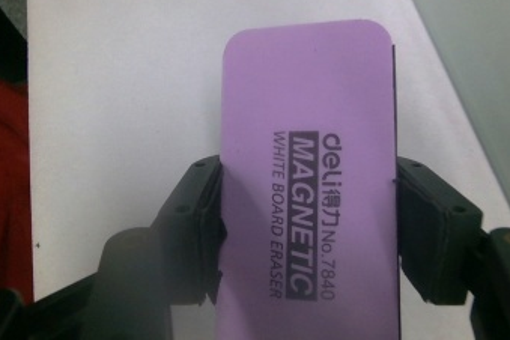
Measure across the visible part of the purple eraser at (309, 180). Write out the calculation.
Actual size ≈ 4.2 cm
Edges: (223, 180), (393, 180)
Size in pixels = 393 − 223 = 170 px
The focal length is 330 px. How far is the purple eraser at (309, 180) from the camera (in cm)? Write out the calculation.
Depth = focal length × actual size / size in pixels = 330 × 4.2 / 170 = 8.2 cm
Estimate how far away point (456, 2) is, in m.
0.14
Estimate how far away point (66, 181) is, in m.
0.14
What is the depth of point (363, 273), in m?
0.07
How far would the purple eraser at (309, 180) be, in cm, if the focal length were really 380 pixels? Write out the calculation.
Depth = focal length × actual size / size in pixels = 380 × 4.2 / 170 = 9.4 cm
